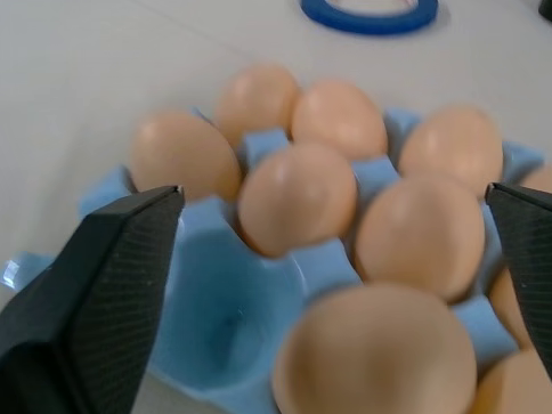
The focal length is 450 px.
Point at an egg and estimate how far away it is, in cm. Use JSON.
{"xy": [375, 367], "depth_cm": 11.0}
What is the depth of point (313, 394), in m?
0.109
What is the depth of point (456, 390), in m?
0.109
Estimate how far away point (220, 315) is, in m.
0.152
